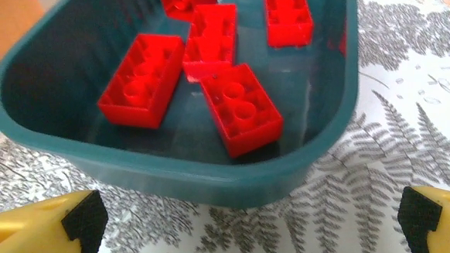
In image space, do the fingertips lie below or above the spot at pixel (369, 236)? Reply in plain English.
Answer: In the picture, the fingertips are above the spot at pixel (369, 236).
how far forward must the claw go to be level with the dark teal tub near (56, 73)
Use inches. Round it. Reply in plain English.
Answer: The approach-axis offset between the TCP and the dark teal tub near (56, 73) is 3 in.
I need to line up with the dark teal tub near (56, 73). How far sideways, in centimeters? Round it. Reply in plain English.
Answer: To be in line with the dark teal tub near (56, 73), the fingertips should slide 11 cm to the left.
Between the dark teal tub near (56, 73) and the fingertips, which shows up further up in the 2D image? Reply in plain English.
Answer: In the 2D image, the dark teal tub near (56, 73) appears further up.
